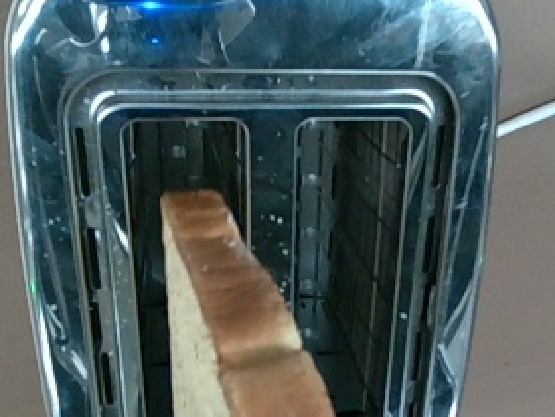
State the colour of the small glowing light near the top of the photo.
Blue
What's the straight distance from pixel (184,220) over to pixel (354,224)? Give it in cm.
10.2 cm
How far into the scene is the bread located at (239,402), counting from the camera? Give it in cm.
14.7 cm
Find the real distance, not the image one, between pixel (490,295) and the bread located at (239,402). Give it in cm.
36.3 cm
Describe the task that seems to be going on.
A slice of bread is being put into or taken out of a toaster slot.
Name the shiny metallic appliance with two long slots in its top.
It is a toaster.
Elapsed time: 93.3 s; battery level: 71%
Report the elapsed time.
93.3 s
